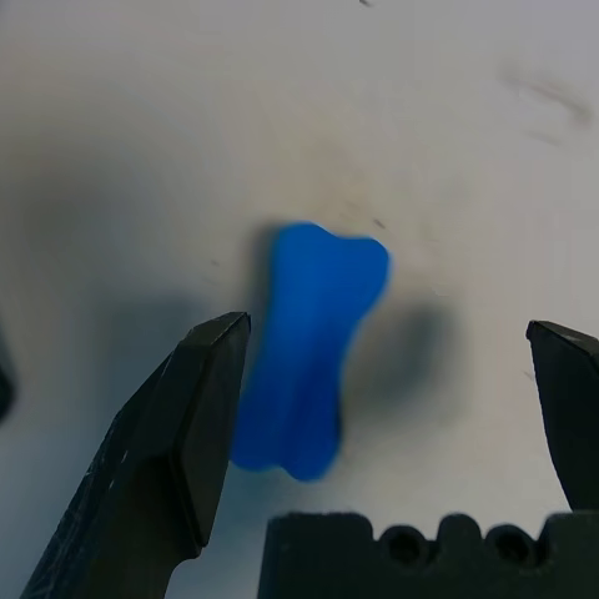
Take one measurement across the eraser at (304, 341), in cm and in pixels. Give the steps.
Physical size ≈ 6.4 cm
Endpoints: (272, 465), (333, 233)
Size in the image = √((333 − 272)² + (465 − 233)²) = 240 px
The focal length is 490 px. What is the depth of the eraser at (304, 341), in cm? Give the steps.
Depth = focal length × physical size ÷ size in the image = 490 × 6.4 ÷ 240 = 13.1 cm
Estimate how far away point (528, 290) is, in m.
0.139
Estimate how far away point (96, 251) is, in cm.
14.4
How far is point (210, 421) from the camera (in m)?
0.090
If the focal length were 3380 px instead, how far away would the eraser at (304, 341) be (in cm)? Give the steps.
Depth = focal length × physical size ÷ size in the image = 3380 × 6.4 ÷ 240 = 90.1 cm
